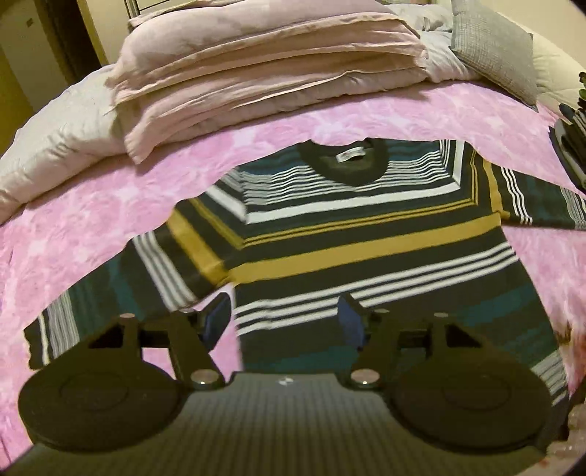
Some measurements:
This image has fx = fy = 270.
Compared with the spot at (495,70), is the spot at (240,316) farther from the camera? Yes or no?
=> no
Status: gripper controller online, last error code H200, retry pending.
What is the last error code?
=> H200
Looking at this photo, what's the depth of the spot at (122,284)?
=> 37.3 centimetres
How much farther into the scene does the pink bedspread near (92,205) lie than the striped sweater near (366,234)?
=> 10.0 centimetres
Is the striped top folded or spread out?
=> The striped top is spread out flat with its sleeves extended.
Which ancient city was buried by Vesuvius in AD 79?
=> Pompeii was buried when Mount Vesuvius erupted in AD 79.
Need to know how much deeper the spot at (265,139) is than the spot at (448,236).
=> 16.7 centimetres
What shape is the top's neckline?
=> The neckline is round.
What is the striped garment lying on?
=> A bed with a pink cover
